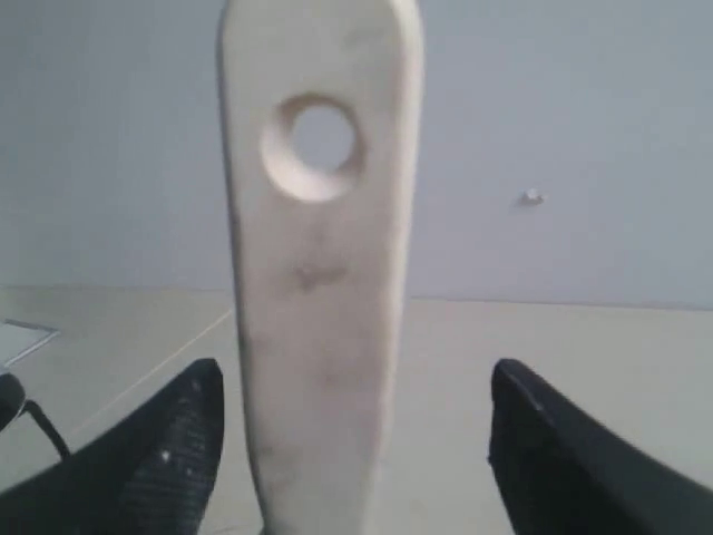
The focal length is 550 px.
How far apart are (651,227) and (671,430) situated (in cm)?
17.7

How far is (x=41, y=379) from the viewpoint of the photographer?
36.12 inches

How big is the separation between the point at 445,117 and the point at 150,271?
2.498 feet

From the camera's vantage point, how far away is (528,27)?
462 millimetres

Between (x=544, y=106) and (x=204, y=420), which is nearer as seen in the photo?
(x=204, y=420)

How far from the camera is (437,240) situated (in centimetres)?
63.4

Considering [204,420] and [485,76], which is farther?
[485,76]

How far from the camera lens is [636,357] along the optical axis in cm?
47.5

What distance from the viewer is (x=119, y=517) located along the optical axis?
2.72 inches

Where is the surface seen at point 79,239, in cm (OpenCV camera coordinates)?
(-60.4, -1.4, 121.4)

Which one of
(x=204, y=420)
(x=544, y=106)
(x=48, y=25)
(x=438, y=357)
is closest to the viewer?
(x=204, y=420)

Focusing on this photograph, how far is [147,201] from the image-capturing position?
97.1 centimetres

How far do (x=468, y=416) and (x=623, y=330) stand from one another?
0.167 meters

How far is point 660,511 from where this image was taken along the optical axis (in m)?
0.067

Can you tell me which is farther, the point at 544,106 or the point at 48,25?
the point at 48,25

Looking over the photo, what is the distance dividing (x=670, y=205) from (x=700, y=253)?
0.165 ft

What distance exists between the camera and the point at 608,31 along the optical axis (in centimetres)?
43.0

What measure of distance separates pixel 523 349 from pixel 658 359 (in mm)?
117

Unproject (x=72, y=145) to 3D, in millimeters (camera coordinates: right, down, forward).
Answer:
(-522, -185, 1027)

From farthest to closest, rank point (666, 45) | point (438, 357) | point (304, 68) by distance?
point (438, 357) > point (666, 45) > point (304, 68)

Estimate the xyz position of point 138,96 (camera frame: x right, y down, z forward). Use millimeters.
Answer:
(-325, -224, 832)

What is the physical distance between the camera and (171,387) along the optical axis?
101 millimetres

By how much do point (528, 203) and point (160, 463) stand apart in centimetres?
50.7
